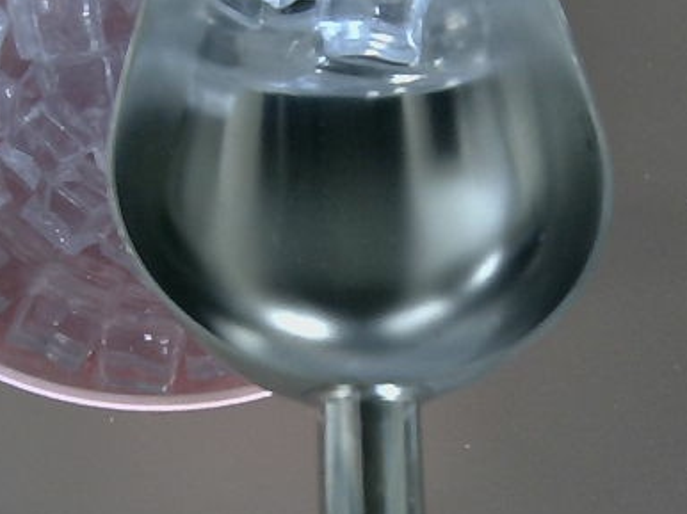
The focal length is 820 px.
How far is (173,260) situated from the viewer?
119 millimetres

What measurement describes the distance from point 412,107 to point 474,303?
0.03 m

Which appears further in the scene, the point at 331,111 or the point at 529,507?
the point at 529,507

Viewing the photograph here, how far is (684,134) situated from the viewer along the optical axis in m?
0.34

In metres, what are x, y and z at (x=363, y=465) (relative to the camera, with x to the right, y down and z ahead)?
(0.003, 0.026, 0.102)

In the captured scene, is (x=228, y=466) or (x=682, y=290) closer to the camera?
(x=228, y=466)

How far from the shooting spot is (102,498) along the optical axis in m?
0.28

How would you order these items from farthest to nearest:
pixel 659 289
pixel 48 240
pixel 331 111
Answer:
1. pixel 659 289
2. pixel 48 240
3. pixel 331 111

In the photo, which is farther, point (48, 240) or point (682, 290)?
point (682, 290)

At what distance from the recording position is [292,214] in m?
0.12

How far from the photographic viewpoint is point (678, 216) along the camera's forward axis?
0.33 meters

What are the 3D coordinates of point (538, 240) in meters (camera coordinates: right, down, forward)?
(0.028, -0.002, 0.120)

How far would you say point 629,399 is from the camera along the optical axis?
30.1cm

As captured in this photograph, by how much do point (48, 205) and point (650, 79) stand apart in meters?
0.24

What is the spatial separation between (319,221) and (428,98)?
0.02m

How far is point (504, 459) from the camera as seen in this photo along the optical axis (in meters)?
0.29

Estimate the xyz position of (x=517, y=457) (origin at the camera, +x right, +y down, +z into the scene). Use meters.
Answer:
(0.062, 0.072, 0.291)

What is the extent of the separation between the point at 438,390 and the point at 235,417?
186 mm

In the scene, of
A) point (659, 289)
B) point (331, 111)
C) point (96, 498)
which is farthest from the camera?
point (659, 289)

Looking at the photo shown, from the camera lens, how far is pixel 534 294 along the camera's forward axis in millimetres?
120

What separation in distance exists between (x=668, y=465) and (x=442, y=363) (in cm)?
21.8

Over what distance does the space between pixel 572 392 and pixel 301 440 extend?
0.328ft

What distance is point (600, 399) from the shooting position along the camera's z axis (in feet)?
0.99
